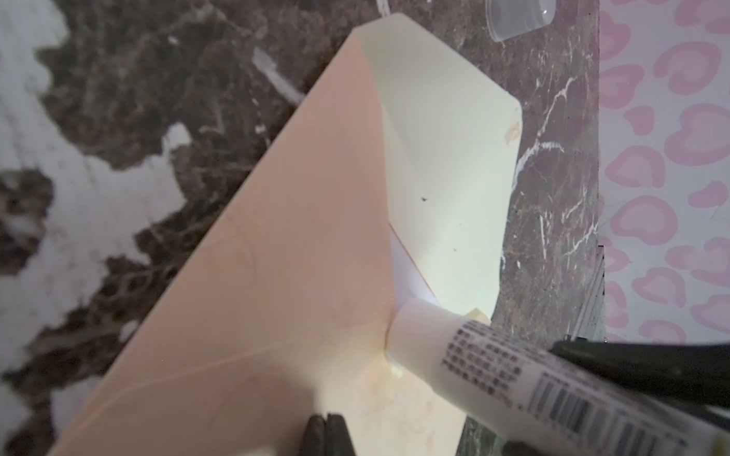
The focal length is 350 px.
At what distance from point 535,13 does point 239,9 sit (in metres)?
0.155

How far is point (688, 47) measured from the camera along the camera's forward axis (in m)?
0.480

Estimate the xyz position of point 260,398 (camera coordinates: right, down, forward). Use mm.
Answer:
(-25, 38, 80)

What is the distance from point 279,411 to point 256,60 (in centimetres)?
7.9

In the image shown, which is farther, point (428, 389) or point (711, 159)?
point (711, 159)

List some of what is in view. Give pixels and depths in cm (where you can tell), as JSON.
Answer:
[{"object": "clear plastic cap", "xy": [521, 0]}, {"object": "white glue stick", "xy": [484, 360], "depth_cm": 9.8}, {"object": "letter", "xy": [406, 269], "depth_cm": 12.7}]

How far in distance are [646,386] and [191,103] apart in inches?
4.35

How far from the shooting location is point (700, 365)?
73 millimetres

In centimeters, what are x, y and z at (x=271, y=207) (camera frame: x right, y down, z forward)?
(-2.3, -0.5, 8.1)

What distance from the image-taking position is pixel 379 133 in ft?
0.368

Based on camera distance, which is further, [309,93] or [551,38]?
[551,38]

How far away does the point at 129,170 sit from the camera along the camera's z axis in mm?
58

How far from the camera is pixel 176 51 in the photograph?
0.063 m

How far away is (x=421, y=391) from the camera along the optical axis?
5.48 inches

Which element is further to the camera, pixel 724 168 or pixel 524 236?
pixel 724 168

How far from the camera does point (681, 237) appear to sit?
1.793 feet

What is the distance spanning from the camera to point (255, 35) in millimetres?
78
